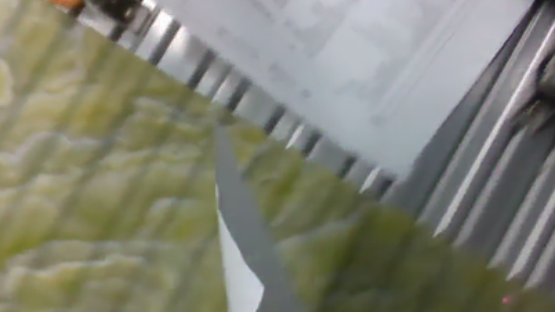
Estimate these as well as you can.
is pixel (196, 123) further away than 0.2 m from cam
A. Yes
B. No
A.
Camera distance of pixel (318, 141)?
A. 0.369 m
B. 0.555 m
B.
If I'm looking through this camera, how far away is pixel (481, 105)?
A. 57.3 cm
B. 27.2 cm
A.
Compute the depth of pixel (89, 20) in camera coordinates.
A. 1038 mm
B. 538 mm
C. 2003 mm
B.
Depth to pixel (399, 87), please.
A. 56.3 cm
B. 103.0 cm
A.
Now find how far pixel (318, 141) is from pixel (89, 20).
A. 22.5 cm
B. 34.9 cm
A.
